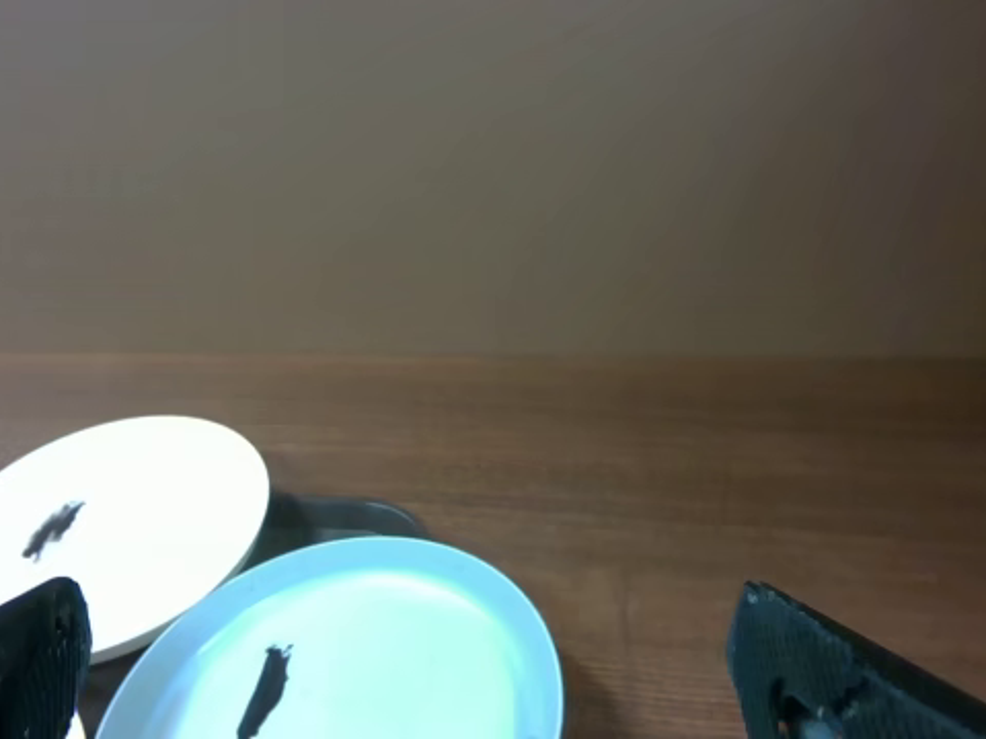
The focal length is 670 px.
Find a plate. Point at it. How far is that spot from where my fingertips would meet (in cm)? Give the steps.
Where the fingertips would meet: at (407, 611), depth ≈ 9.5 cm
Plate: at (370, 639), depth ≈ 30.9 cm
Ahead = object depth - fingertip depth = 30.9 - 9.5 = 21.4 cm
Right of the fingertips ≈ -1.7 cm
Down from the fingertips ≈ 9.2 cm
Straight-line distance = √(ahead² + right² + down²) = √(21.4² + (-1.7)² + 9.2²) = 23.4 cm
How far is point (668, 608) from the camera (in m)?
0.335
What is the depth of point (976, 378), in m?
0.537
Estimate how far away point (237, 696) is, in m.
0.289
